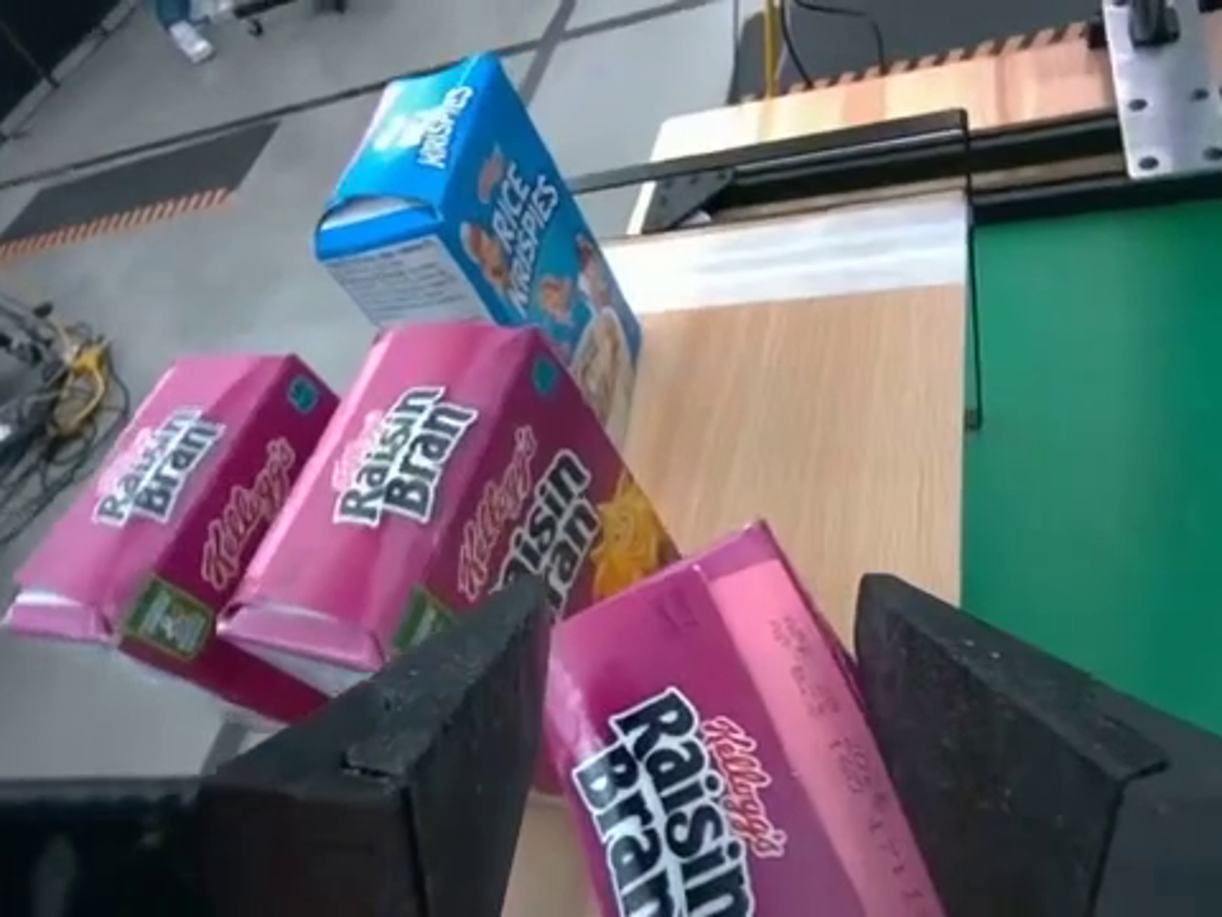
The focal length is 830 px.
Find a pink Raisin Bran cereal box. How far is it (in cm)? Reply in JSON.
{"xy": [128, 576], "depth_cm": 14.5}
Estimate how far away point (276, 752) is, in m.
0.061
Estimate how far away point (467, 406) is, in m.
0.138
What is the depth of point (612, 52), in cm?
236.9
